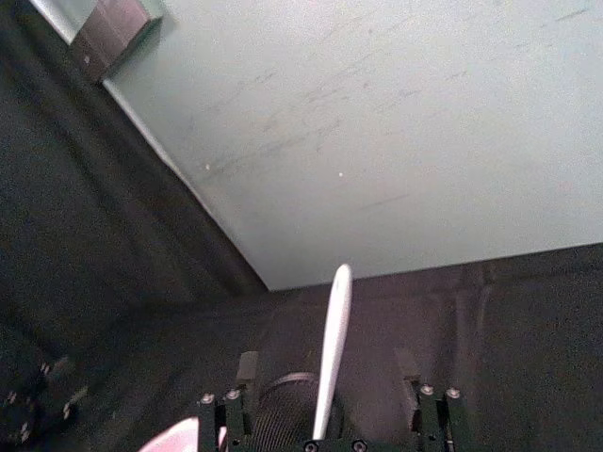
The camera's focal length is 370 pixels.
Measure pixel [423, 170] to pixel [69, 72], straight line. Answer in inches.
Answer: 32.3 in
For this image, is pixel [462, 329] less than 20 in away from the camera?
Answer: yes
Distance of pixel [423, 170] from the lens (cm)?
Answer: 70.9 cm
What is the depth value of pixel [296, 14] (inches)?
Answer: 24.8 in
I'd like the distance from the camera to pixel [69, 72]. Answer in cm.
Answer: 84.8 cm
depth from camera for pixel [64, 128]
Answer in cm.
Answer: 86.3 cm
